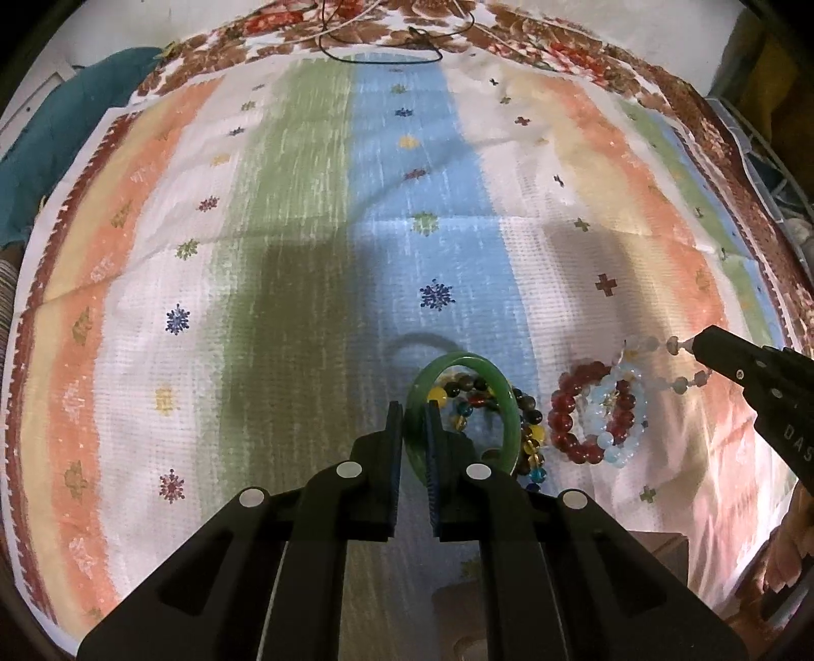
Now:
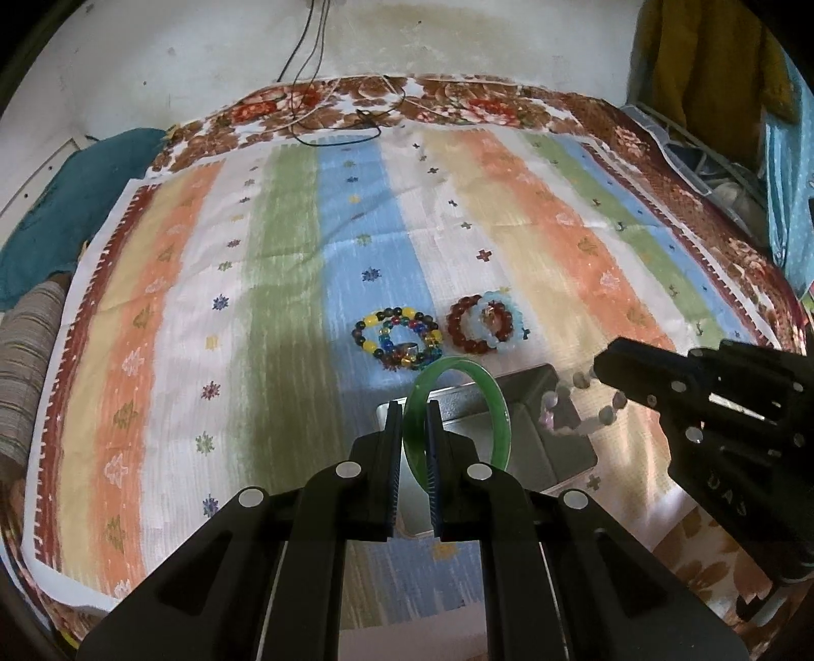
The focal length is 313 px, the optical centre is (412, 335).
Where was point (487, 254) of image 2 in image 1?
[610, 285]
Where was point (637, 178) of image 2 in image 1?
[722, 184]
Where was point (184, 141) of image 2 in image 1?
[181, 58]
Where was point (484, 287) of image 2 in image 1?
[607, 347]
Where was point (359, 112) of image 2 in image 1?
[412, 30]
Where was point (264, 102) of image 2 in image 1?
[288, 12]
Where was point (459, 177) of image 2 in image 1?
[558, 138]
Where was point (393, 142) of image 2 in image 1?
[461, 70]
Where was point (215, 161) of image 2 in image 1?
[211, 79]
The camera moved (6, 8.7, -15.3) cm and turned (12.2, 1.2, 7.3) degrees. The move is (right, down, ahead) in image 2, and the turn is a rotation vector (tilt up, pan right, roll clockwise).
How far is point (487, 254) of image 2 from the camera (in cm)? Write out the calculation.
Same point in image 1: (610, 285)
Lens distortion: too large to triangulate
Depth ≈ 38.2 cm
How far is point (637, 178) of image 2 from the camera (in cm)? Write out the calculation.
Same point in image 1: (722, 184)
Lens distortion: too large to triangulate
Depth ≈ 65.2 cm
